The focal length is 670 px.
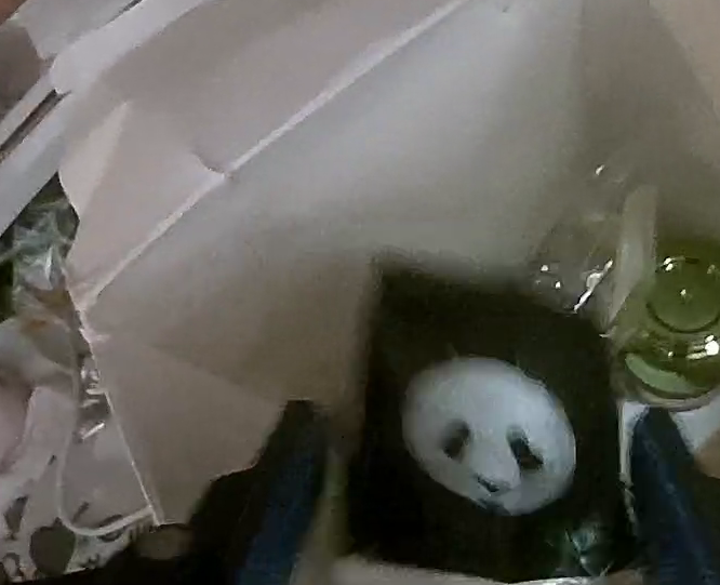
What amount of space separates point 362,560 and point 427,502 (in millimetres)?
15

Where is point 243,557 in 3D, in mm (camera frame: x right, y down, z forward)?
(-16, 34, 80)

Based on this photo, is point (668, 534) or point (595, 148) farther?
point (595, 148)

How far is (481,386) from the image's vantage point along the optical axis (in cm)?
12.3

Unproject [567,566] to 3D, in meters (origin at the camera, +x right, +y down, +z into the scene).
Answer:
(0.033, 0.046, 0.099)

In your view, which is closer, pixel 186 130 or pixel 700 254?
pixel 186 130

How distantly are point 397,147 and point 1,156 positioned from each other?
196 millimetres

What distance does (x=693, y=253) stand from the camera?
0.194 meters

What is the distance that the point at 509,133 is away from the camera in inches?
6.78

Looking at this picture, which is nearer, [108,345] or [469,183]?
[108,345]

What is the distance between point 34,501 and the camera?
0.925 feet

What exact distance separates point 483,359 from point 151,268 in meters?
0.072

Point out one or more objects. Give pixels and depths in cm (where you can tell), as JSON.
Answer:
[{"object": "black panda pack", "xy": [487, 433], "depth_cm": 11.7}, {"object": "clear wrapper", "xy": [600, 227]}, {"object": "green glass jar", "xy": [687, 324]}]

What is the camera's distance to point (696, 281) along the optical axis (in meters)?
0.192

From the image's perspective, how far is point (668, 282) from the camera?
7.70 inches

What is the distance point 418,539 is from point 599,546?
0.030 metres

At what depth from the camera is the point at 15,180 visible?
9.83 inches

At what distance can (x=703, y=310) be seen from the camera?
0.621 feet
